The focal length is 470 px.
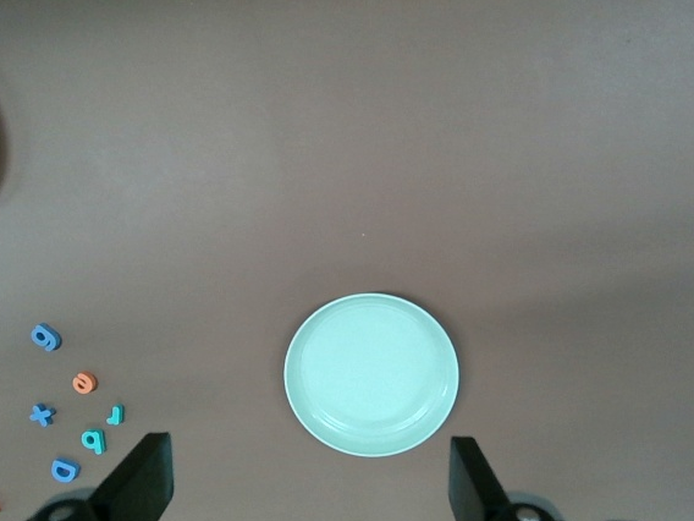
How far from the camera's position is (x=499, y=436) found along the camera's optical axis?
56.0cm

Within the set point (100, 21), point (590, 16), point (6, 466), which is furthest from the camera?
point (6, 466)

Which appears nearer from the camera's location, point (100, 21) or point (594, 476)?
point (100, 21)

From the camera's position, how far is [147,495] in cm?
12.9

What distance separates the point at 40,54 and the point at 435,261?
49.0 cm

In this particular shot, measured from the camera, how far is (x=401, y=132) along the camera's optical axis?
50.8 cm

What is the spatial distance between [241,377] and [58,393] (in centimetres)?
24.2

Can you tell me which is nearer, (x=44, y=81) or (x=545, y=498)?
(x=44, y=81)

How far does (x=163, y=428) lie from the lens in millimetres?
590

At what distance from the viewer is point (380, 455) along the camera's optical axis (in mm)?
548

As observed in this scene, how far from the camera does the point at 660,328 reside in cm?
52.5

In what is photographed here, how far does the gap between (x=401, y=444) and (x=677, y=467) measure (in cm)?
33.1

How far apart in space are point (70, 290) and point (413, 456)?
1.523 ft

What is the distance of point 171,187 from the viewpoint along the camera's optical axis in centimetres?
53.5

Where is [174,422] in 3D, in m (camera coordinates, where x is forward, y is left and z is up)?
(0.588, 0.218, -0.204)

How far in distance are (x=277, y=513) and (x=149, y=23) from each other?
1.966 ft

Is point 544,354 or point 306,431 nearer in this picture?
point 544,354

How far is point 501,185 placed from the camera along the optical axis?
510 millimetres

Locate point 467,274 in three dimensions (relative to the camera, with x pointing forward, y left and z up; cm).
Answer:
(52.9, -13.5, -1.6)

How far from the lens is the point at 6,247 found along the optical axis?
1.842 ft

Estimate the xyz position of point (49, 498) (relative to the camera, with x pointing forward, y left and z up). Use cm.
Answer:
(62.1, 40.1, -32.1)

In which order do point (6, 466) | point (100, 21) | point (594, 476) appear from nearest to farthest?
point (100, 21)
point (594, 476)
point (6, 466)

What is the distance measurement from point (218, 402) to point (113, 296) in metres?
0.181
